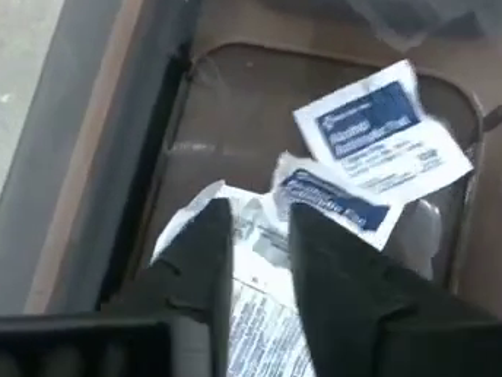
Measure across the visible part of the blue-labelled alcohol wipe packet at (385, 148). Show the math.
Actual size ≈ 5.0 cm
Edges: (353, 83), (412, 201)
Apparent size = √((412 - 353)² + (201 - 83)²) = 132 px
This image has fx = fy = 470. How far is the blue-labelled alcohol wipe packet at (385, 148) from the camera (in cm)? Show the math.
Depth = focal length × actual size / apparent size = 470 × 5.0 / 132 = 17.8 cm
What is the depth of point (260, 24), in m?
0.208
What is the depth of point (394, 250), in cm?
17.7
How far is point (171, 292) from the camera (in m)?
0.065
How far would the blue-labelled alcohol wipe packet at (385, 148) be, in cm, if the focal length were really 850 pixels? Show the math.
Depth = focal length × actual size / apparent size = 850 × 5.0 / 132 = 32.2 cm
